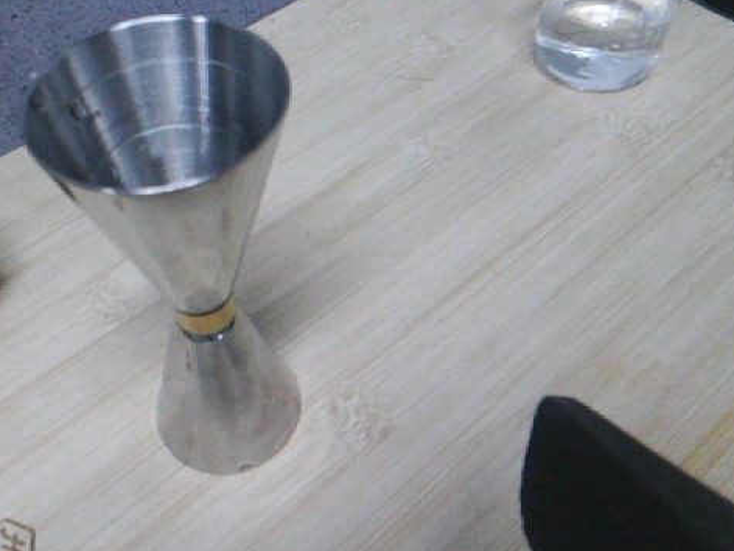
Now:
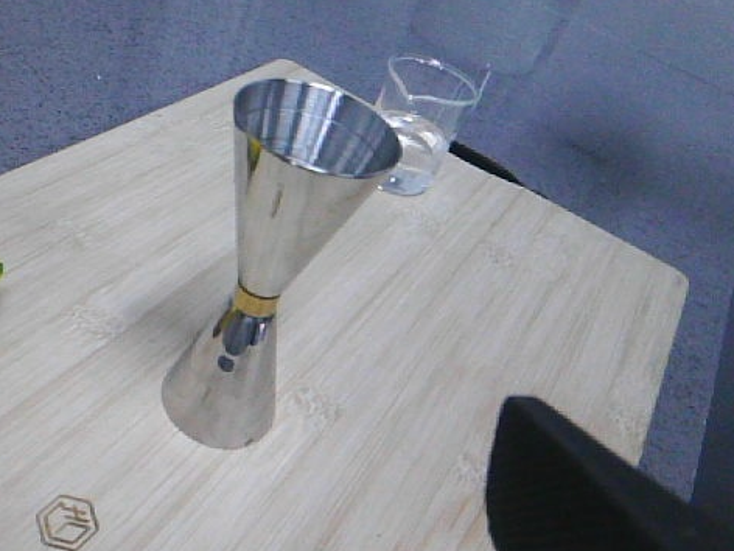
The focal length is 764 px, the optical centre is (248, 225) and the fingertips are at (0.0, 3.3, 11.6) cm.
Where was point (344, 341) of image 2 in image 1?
[430, 324]
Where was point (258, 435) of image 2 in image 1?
[259, 459]
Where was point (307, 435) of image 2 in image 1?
[331, 461]
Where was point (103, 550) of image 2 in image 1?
out of view
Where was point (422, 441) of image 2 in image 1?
[504, 482]
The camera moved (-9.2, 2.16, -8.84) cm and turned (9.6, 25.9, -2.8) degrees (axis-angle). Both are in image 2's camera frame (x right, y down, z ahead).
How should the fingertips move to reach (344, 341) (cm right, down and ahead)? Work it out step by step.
Same point in image 1: (430, 324)
Lens distortion: small
Corrected for the turn = (430, 324) rotated by (-9.6, -25.9, 2.8) degrees = (70, 461)
Disparity in x = 70 − 344 = -274 px
Pixels from centre = 70 − 248 = -178 px
Depth = (focal length × move right − pixels from centre × move ahead) ÷ disparity = (764 × (-9.2) − (-178) × (-8.84)) ÷ (-274) = (-7028.8 − 1573.52) ÷ (-274) = -8602.32 ÷ (-274) = 31.4 cm
Right of the camera = (x − centre x) × depth ÷ focal length = (344 − 248) × 31.4 ÷ 764 = 3.9 cm
Down from the camera = (y − centre y) × depth ÷ focal length = (341 − 225) × 31.4 ÷ 764 = 4.8 cm
From the fingertips = (right, down, depth) − fingertips = (3.9, 4.8, 31.4) − (0.0, 3.3, 11.6) = (3.9, 1.5, 19.8) cm
If I closed now, would that point be between the fingertips? no
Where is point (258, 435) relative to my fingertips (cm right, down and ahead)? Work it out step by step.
Same point in image 1: (259, 459)
Lens distortion: small
Corrected for the turn = (259, 459) rotated by (-9.6, -25.9, 2.8) degrees = (-142, 637)
Disparity in x = -142 − 258 = -400 px
Pixels from centre = -142 − 248 = -390 px
Depth = (focal length × move right − pixels from centre × move ahead) ÷ disparity = (764 × (-9.2) − (-390) × (-8.84)) ÷ (-400) = (-7028.8 − 3447.6) ÷ (-400) = -10476.4 ÷ (-400) = 26.2 cm
Right of the camera = (x − centre x) × depth ÷ focal length = (258 − 248) × 26.2 ÷ 764 = 0.3 cm
Down from the camera = (y − centre y) × depth ÷ focal length = (435 − 225) × 26.2 ÷ 764 = 7.2 cm
From the fingertips = (right, down, depth) − fingertips = (0.3, 7.2, 26.2) − (0.0, 3.3, 11.6) = (0.3, 3.9, 14.6) cm
If I closed now, would that point be between the fingertips? no
